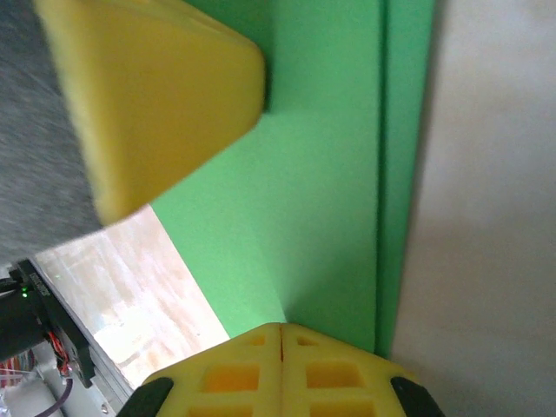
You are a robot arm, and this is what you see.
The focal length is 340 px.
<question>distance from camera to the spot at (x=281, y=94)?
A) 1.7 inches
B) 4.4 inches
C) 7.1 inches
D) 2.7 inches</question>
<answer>D) 2.7 inches</answer>
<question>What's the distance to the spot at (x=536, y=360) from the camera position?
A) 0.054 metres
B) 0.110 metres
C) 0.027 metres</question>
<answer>A) 0.054 metres</answer>
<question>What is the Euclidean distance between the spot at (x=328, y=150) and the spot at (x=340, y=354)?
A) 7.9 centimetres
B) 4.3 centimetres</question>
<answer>B) 4.3 centimetres</answer>
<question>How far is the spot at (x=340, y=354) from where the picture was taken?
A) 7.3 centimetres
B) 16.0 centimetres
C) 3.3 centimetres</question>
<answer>A) 7.3 centimetres</answer>
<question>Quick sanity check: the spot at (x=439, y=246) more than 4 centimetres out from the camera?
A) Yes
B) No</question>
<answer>A) Yes</answer>
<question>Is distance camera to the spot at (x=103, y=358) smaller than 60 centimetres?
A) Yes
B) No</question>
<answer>A) Yes</answer>
